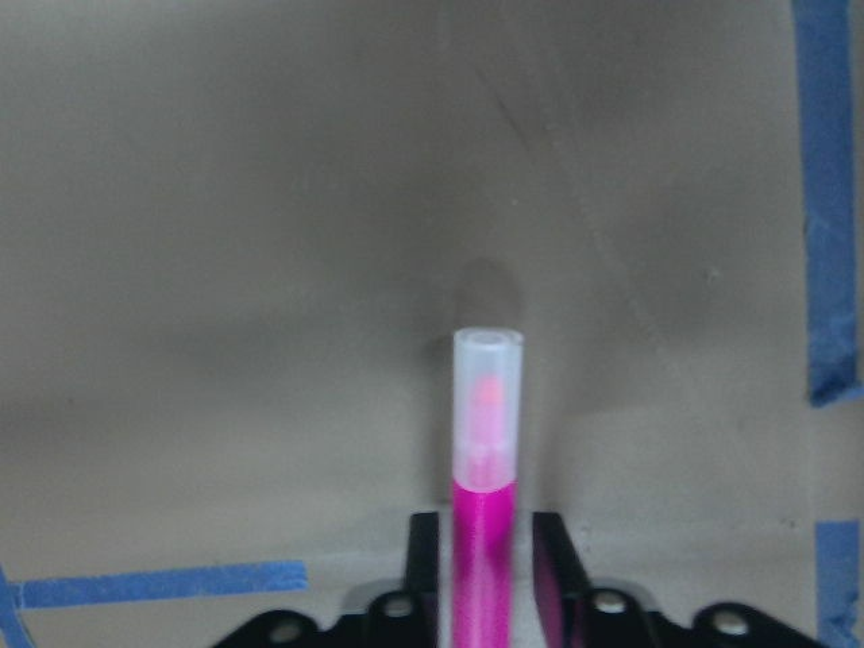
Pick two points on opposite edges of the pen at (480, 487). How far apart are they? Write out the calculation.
True size ~ 1.5 cm
Endpoints: (452, 487), (515, 488)
Apparent size = sqrt((515 - 452)**2 + (488 - 487)**2) = 63 px
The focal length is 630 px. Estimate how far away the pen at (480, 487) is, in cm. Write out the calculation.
Depth = focal length * true size / apparent size = 630 * 1.5 / 63 = 15.0 cm
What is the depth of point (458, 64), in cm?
13.3
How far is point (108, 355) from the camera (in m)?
0.17
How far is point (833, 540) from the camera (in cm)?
15.4
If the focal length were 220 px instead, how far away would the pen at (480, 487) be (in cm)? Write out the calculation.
Depth = focal length * true size / apparent size = 220 * 1.5 / 63 = 5.2 cm
